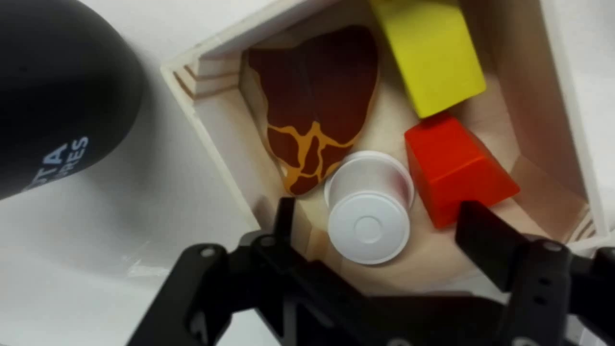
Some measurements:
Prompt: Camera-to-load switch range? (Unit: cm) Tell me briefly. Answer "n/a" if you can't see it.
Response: n/a

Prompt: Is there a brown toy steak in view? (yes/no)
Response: yes

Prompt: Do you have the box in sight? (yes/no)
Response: yes

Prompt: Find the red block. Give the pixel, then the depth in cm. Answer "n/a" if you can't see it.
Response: (457, 170), 14.9 cm

